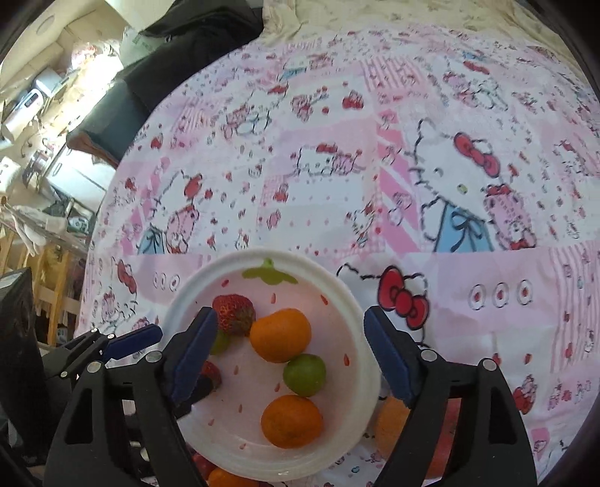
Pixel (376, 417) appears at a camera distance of 12 centimeters.
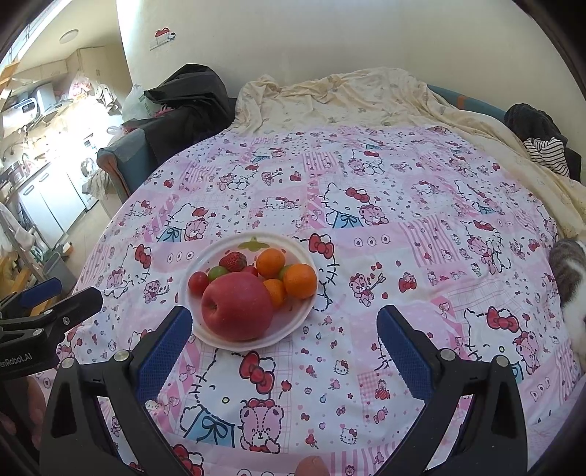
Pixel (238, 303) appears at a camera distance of 23 centimeters.
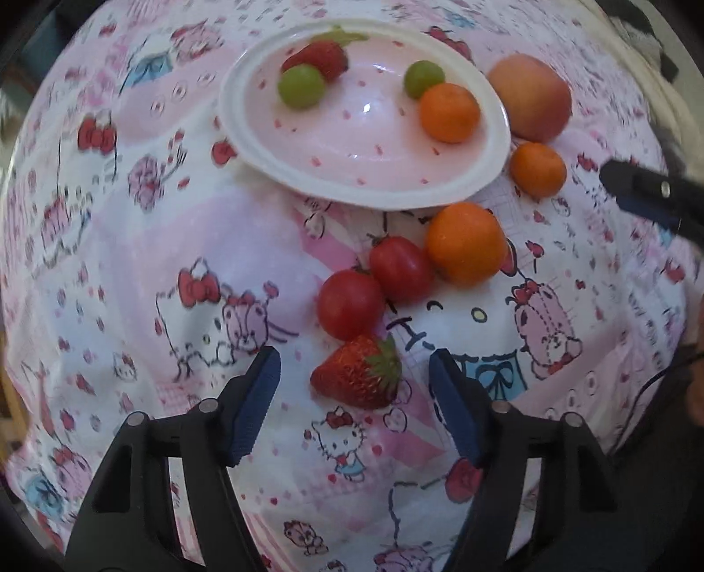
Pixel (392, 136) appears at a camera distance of 16 centimeters.
